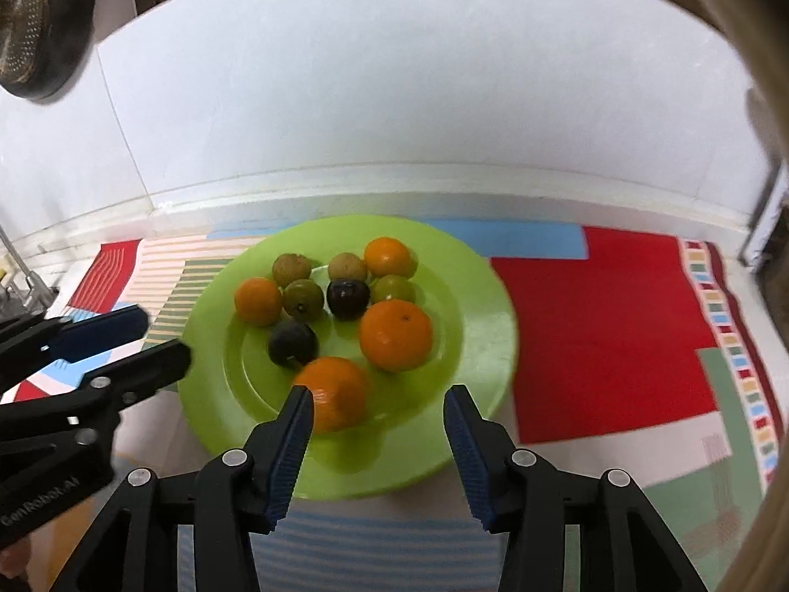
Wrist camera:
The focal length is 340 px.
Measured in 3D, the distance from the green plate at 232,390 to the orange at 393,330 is 104 mm.
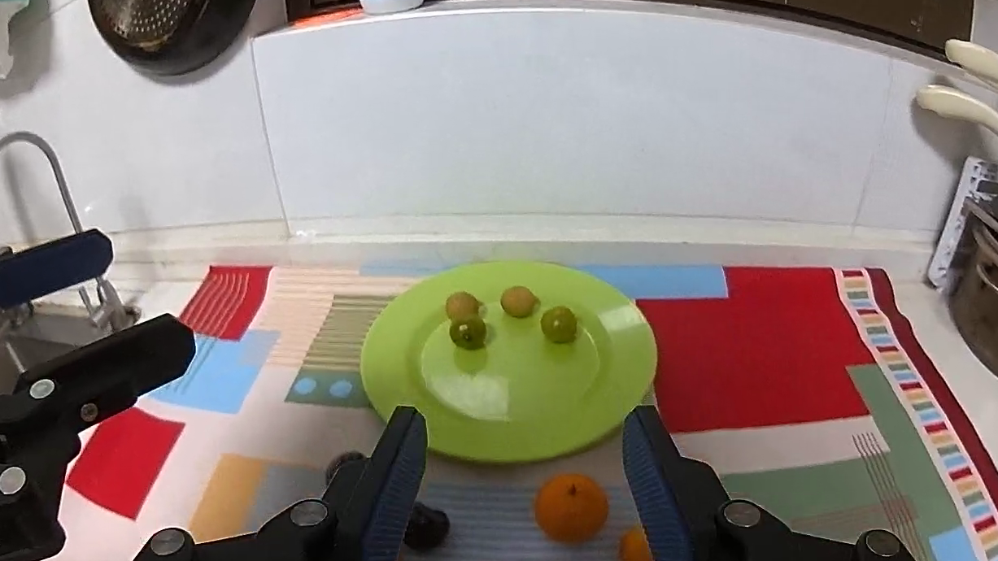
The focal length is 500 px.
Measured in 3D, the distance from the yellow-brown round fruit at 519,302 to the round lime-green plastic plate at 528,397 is 91 mm.
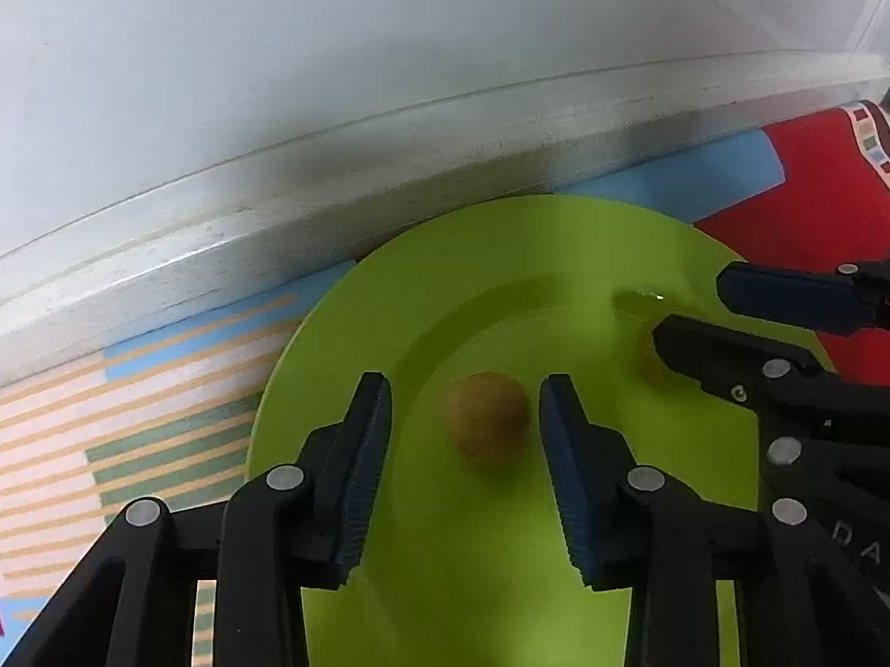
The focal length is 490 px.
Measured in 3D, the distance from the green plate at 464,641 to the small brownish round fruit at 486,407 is 75 mm.
